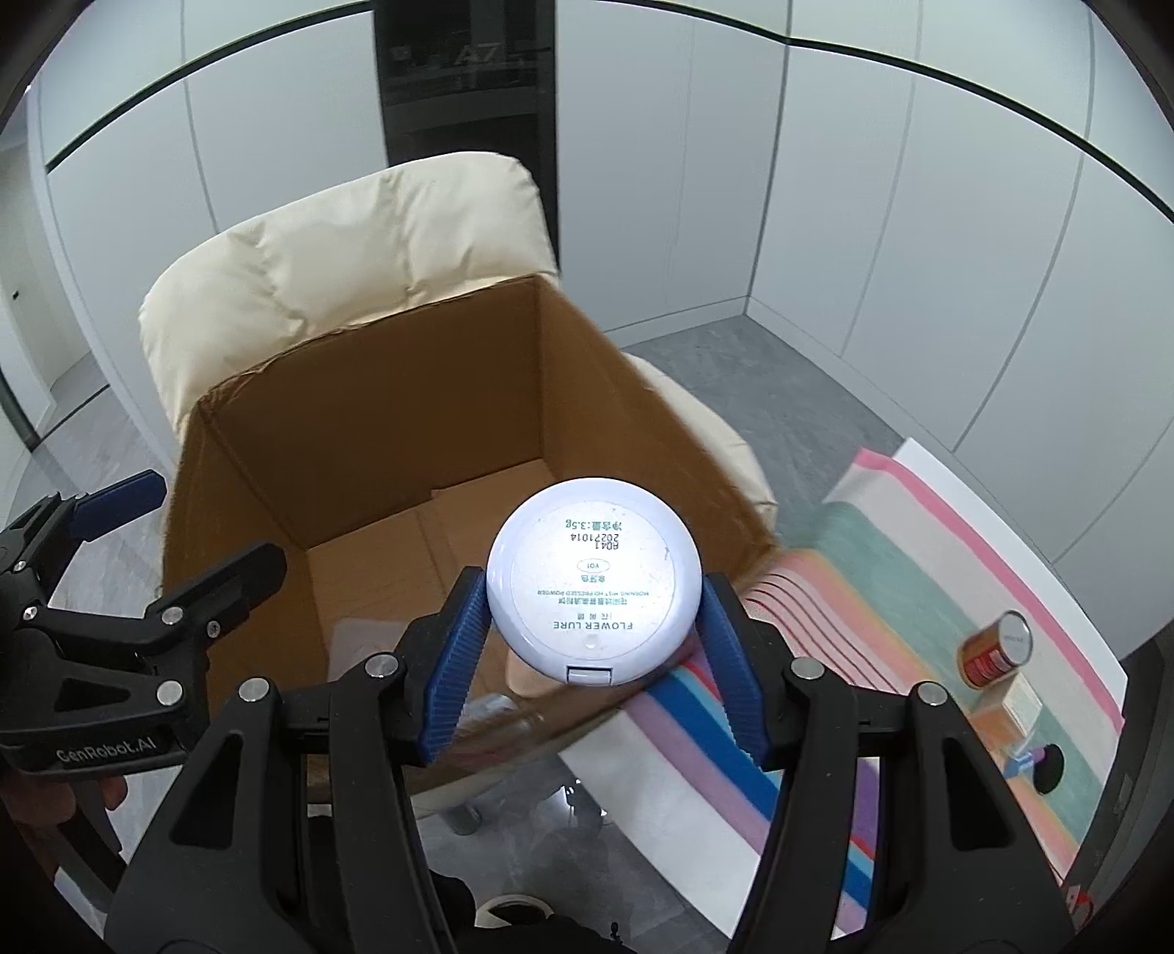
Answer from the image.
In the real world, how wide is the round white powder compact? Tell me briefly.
Maybe 5.5 centimetres.
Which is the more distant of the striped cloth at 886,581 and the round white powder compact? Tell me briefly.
The farther one is the striped cloth.
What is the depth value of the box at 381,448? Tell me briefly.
37.5 centimetres from the camera.
